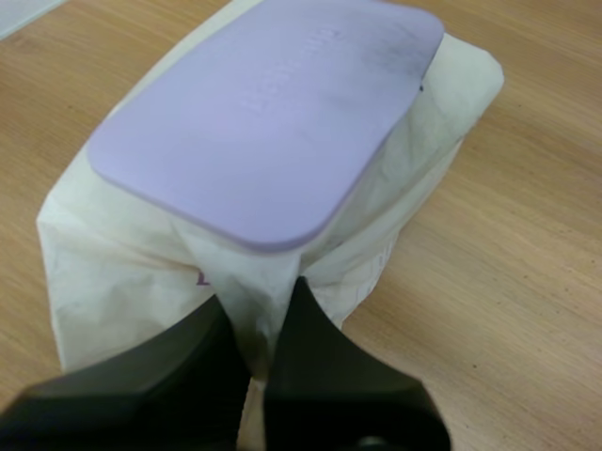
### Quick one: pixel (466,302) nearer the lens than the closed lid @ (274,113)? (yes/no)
No

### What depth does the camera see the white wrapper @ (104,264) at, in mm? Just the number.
118

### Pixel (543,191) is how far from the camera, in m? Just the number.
0.206

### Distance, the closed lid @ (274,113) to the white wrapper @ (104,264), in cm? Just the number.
7.3

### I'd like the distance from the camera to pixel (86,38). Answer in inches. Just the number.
8.7

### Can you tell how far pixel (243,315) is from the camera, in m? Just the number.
0.099

